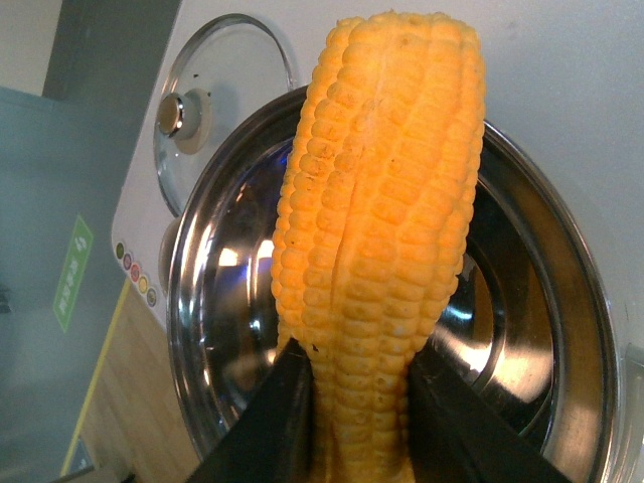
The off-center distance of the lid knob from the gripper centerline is 15.4 cm to the left.
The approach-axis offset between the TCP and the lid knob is 33.6 cm.
